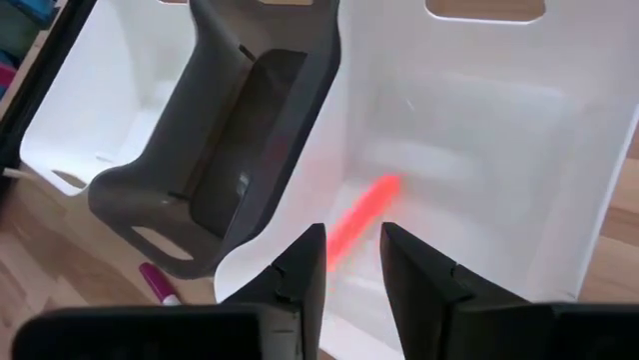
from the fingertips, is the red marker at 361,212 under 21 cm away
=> yep
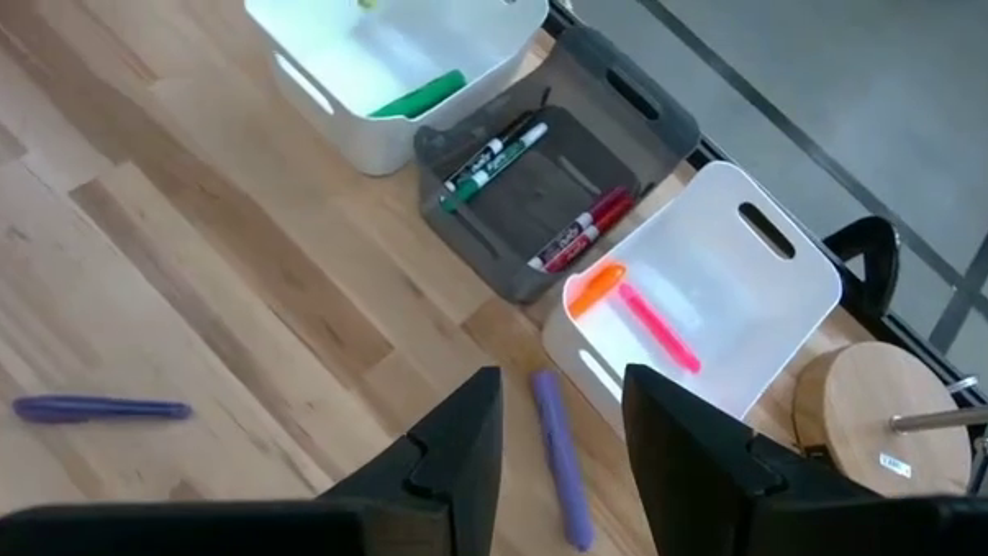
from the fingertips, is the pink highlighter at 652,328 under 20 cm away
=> nope
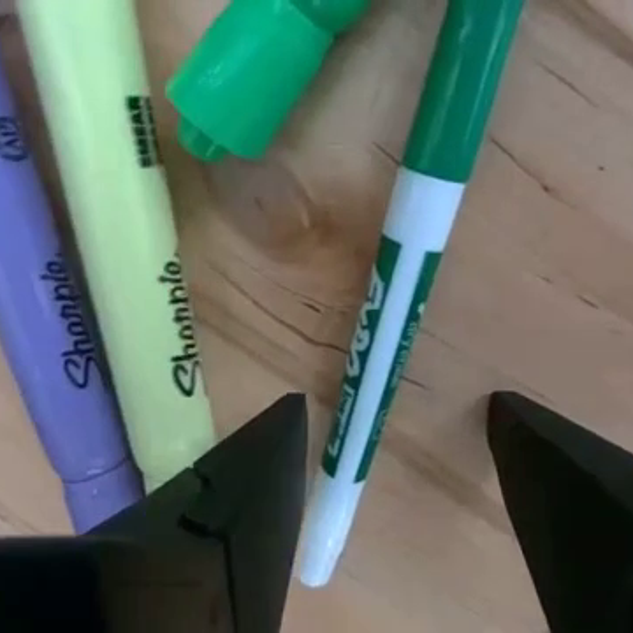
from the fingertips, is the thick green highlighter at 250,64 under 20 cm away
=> yep
